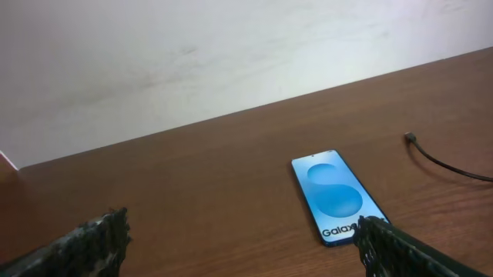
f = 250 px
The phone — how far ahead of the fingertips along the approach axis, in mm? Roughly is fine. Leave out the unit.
173

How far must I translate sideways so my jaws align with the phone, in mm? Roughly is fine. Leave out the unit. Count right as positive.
115

